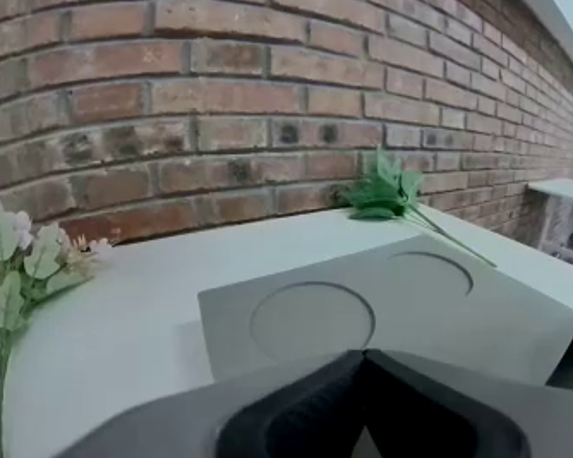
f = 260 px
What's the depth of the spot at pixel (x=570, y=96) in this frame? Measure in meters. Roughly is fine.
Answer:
That's 0.79 m.
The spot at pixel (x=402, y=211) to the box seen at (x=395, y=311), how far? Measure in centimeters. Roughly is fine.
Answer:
It's about 32 cm.
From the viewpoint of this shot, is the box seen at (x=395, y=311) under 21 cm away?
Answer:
yes
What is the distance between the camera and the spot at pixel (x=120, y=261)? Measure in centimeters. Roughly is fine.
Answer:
That's 35 cm.
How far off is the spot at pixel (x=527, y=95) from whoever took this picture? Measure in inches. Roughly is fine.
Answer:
That's 25 in.
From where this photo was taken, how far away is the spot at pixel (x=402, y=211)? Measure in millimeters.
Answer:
The spot at pixel (x=402, y=211) sits about 431 mm away.
